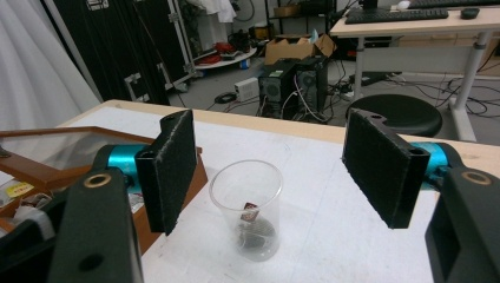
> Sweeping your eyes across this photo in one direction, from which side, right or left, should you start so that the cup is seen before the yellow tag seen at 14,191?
Right.
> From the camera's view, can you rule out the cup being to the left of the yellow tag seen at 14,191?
Yes.
